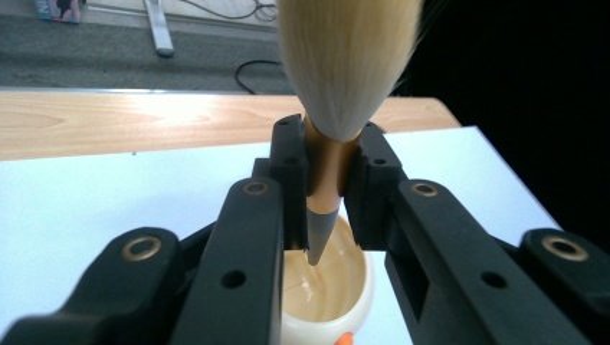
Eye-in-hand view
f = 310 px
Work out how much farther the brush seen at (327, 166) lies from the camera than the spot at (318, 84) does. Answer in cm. ~2.4 cm
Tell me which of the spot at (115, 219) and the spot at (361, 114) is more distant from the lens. the spot at (115, 219)
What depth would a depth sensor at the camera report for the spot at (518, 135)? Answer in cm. ~119.4 cm
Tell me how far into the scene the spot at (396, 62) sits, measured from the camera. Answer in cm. ~7.3 cm
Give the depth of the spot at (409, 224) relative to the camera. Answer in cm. ~7.4 cm
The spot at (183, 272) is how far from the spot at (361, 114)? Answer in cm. ~5.8 cm
